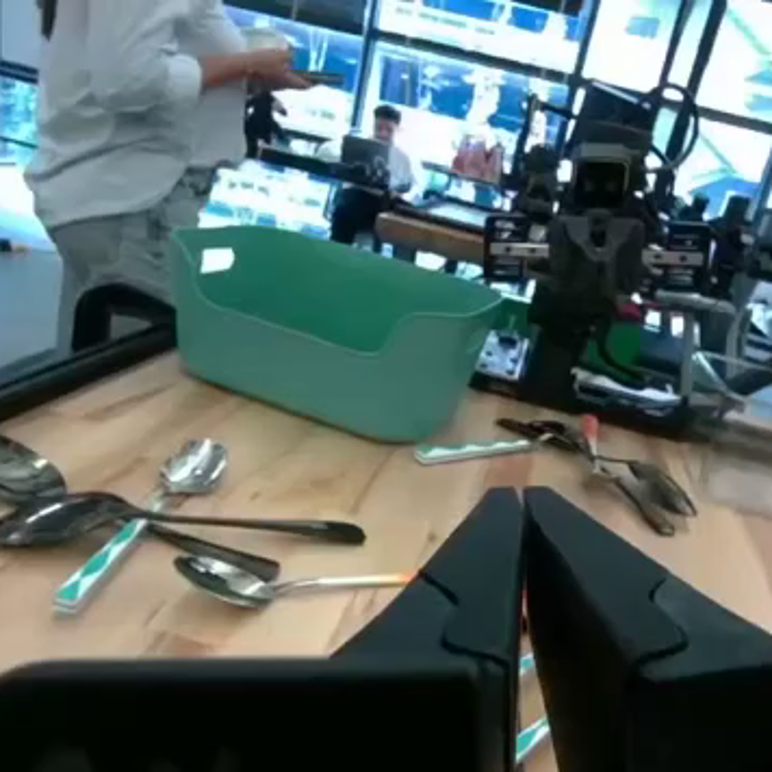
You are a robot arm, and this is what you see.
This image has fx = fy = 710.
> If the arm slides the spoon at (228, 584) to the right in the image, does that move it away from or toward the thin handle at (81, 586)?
away from
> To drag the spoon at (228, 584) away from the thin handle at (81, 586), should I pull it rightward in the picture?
yes
